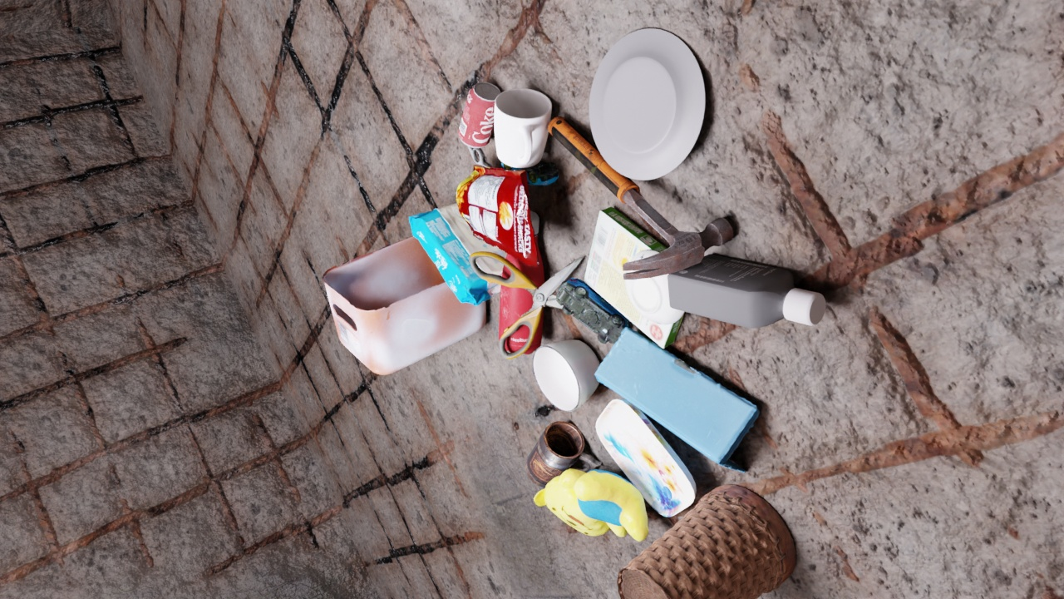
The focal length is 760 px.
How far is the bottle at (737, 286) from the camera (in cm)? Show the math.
Edge pixels: (668, 277), (825, 309)
Physical size: about 18.3 cm
Size in pixels = sqrt((825 - 668)^2 + (309 - 277)^2) = 160 px
Depth = focal length * physical size / size in pixels = 760 * 18.3 / 160 = 86.9 cm
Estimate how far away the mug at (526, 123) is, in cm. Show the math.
Edge pixels: (523, 88), (523, 168)
Physical size: about 11.5 cm
Size in pixels = 168 - 88 = 80 px
Depth = focal length * physical size / size in pixels = 760 * 11.5 / 80 = 109.2 cm
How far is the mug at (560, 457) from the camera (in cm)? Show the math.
Edge pixels: (527, 473), (584, 435)
Physical size: about 12.0 cm
Size in pixels = sqrt((584 - 527)^2 + (473 - 435)^2) = 69 px
Depth = focal length * physical size / size in pixels = 760 * 12.0 / 69 = 132.2 cm
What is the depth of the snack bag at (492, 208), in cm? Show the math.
Edge pixels: (521, 170), (521, 259)
Physical size: about 13.6 cm
Size in pixels = 259 - 170 = 89 px
Depth = focal length * physical size / size in pixels = 760 * 13.6 / 89 = 116.1 cm
